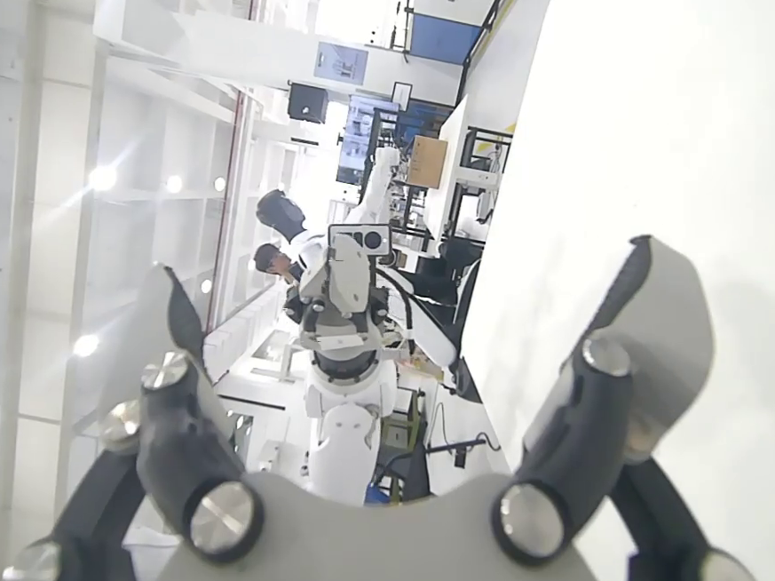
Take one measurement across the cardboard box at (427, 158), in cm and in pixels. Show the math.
Real size ~ 23.0 cm
Endpoints: (422, 187), (431, 138)
Apparent size = sqrt((431 - 422)**2 + (187 - 138)**2) = 50 px
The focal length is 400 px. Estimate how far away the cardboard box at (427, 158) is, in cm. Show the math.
Depth = focal length * real size / apparent size = 400 * 23.0 / 50 = 184.0 cm
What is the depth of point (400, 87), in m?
4.734
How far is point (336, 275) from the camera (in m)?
0.348
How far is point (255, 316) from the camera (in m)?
5.731
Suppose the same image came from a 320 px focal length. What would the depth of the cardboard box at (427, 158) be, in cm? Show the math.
Depth = focal length * real size / apparent size = 320 * 23.0 / 50 = 147.2 cm
